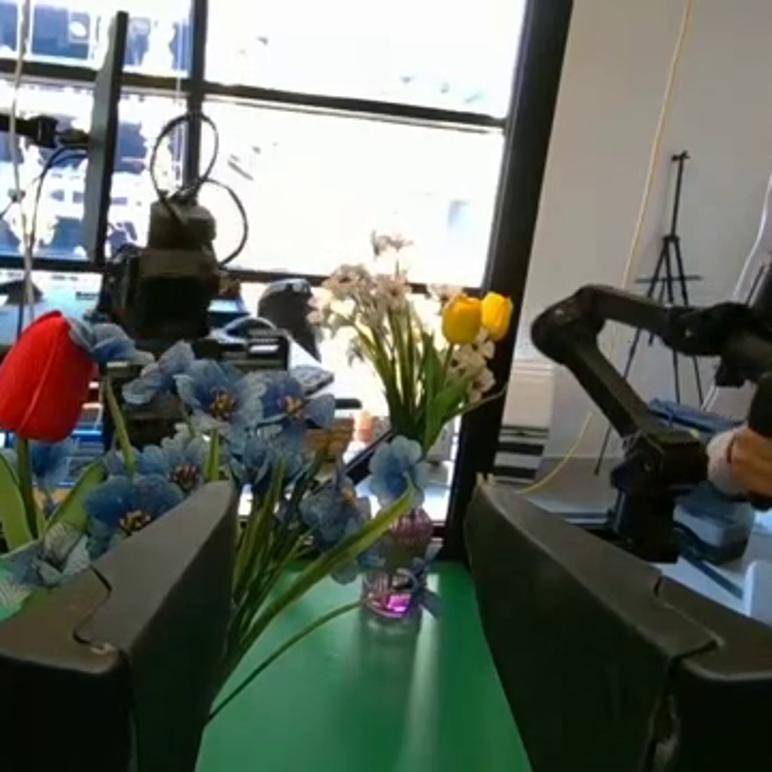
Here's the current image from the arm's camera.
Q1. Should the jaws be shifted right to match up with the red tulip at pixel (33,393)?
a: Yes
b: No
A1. b

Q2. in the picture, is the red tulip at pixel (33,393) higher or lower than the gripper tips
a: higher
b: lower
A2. a

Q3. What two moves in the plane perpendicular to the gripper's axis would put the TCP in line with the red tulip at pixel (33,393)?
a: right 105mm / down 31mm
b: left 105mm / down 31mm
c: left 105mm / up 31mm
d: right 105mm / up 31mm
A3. b

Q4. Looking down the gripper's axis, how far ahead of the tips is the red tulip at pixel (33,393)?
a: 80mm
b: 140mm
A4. b

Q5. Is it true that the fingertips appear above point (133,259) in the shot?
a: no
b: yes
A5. a

